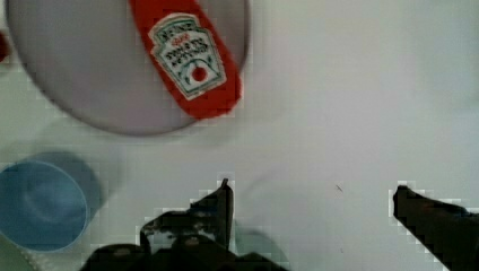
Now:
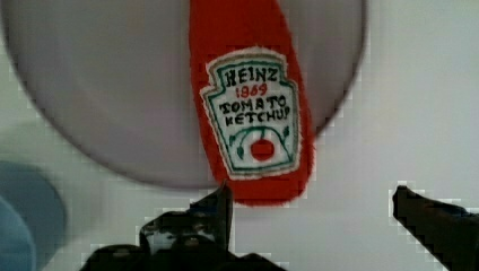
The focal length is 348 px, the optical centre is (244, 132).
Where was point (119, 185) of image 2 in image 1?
hidden
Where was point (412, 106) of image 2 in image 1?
[406, 149]
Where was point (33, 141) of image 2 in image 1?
hidden
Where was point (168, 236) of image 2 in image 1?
on the gripper
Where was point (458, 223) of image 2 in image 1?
on the gripper
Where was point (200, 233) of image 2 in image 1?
on the gripper
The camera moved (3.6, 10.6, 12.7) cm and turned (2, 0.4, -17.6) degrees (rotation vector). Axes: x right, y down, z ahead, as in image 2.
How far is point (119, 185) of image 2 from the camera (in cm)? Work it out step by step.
Match in image 1: hidden, so can't triangulate
Depth ≈ 26.6 cm
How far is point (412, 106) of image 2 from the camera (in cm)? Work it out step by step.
Match in image 1: (406, 149)
Lens distortion: small
Without the rotation = (406, 149) rotated by (-2, -0.4, 17.6) degrees = (389, 209)
Shift in y = 209 − 106 = 103 px
Pixels from centre = 209 − 132 = 77 px
Depth = (focal length × move down − pixels from centre × move ahead) ÷ shift = (348 × 10.6 − 77 × 12.7) ÷ 103 = (3688.8 − 977.9) ÷ 103 = 2710.9 ÷ 103 = 26.3 cm
